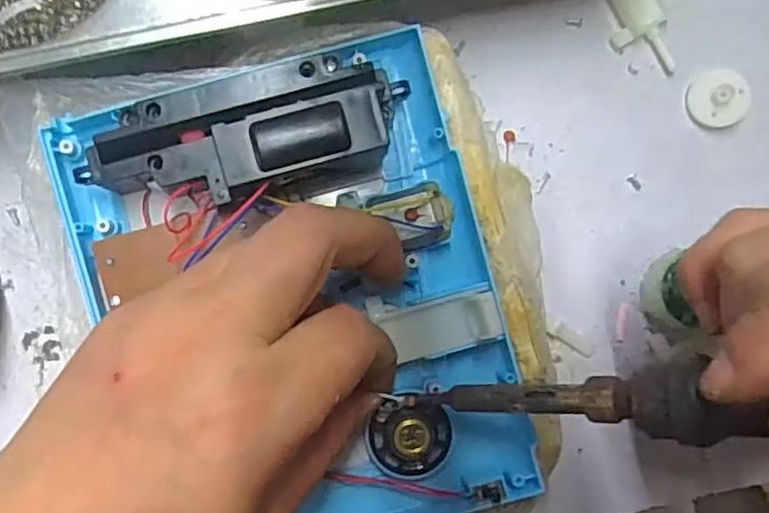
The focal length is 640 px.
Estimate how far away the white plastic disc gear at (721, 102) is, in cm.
25.6
